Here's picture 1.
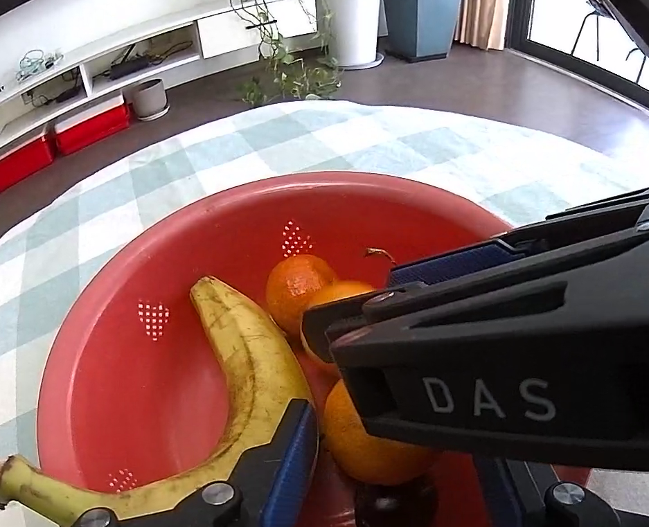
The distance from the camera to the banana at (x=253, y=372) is 6.0 inches.
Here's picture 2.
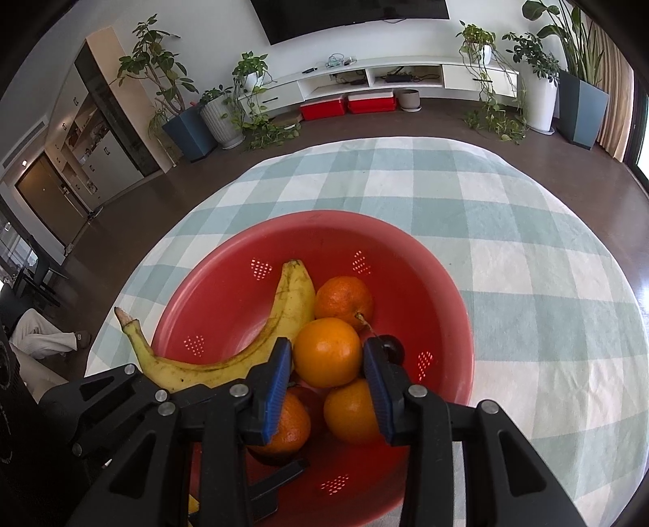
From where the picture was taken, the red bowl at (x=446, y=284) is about 4.3 inches away.
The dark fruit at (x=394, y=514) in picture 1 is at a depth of 4.3 inches.
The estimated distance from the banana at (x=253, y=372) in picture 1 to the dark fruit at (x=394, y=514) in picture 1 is 2.8 inches.
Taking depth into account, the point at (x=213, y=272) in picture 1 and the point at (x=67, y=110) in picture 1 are 69.4 inches apart.
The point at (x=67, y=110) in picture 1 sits 57.7 inches from the camera.
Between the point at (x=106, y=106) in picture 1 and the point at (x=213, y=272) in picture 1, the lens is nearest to the point at (x=213, y=272) in picture 1.
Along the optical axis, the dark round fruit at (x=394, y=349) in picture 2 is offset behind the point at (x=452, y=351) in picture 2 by 1.4 inches.
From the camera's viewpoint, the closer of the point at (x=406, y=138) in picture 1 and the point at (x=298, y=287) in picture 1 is the point at (x=298, y=287) in picture 1.
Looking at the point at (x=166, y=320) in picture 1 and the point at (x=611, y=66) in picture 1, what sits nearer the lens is the point at (x=166, y=320) in picture 1.
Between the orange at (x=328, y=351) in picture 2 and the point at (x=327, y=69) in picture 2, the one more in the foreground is the orange at (x=328, y=351) in picture 2.
